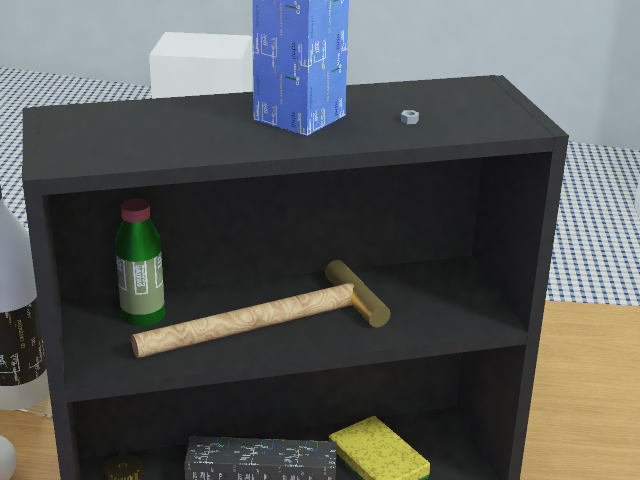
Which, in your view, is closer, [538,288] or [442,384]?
[538,288]

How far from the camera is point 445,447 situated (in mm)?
1359

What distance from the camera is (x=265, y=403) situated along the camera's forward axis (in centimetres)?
135.5

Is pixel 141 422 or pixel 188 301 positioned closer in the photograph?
pixel 188 301

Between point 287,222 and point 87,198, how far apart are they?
22.9 centimetres

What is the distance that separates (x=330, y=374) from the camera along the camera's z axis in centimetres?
135.7

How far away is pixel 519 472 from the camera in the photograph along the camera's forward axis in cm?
127.4

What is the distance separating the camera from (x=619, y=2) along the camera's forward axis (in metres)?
3.862

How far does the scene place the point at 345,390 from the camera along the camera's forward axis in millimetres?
1375

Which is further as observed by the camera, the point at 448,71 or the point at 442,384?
the point at 448,71

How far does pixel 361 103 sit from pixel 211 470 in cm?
47.4

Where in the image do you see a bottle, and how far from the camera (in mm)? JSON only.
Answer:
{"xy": [139, 265], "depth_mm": 1133}

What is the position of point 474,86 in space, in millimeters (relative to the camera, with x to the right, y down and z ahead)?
(170, -169, 1179)

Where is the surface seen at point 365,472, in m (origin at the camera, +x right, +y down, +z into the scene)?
(0.055, 0.279, 1.285)

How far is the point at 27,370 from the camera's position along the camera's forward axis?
4.621 ft

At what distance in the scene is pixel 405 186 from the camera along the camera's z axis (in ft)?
4.102

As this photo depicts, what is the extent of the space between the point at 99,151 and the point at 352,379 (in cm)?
51.0

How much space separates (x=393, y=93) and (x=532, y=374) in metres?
0.352

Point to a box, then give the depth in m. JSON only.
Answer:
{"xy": [259, 459], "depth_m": 1.272}
